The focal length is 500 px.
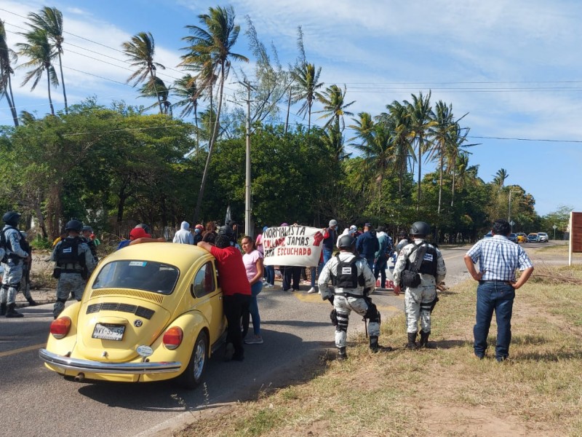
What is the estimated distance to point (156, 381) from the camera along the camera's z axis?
5.45 meters

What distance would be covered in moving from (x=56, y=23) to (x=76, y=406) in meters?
45.5

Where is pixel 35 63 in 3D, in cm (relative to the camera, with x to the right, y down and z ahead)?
(-2200, -1330, 4266)

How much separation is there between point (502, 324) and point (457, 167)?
67347 mm

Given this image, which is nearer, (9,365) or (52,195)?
(9,365)

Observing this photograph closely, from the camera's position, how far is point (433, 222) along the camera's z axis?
50.5m

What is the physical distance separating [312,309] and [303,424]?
6.42 metres

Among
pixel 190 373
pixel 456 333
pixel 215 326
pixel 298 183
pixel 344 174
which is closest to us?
pixel 190 373

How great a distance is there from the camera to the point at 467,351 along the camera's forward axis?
6.86 meters

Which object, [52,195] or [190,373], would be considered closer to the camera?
[190,373]

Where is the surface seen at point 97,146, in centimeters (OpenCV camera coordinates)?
(-1125, -422, 2888)

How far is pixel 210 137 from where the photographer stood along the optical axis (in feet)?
140

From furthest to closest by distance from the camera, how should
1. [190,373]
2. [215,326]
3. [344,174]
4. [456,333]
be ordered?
[344,174] > [456,333] > [215,326] > [190,373]

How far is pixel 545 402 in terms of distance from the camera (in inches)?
191

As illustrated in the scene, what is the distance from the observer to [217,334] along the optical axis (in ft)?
21.4

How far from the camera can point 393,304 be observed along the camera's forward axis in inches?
464

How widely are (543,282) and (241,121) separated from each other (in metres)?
33.2

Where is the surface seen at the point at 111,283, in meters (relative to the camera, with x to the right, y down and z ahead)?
(-2.10, 0.76, 5.80)

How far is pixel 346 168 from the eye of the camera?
52.1 meters

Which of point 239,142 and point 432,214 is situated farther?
point 432,214

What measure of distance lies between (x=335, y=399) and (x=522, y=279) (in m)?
2.74

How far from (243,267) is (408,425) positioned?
3224mm

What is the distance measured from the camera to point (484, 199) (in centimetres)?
7044
